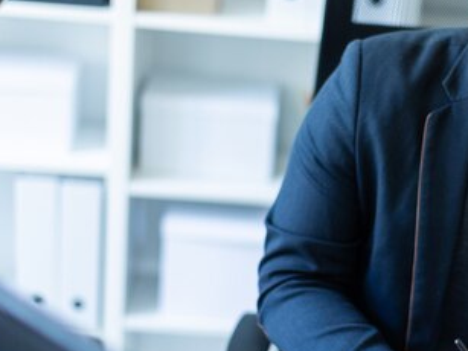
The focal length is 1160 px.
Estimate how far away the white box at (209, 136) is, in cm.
249.0
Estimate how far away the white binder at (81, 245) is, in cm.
249.4
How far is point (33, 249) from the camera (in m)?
2.48
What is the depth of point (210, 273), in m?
2.52
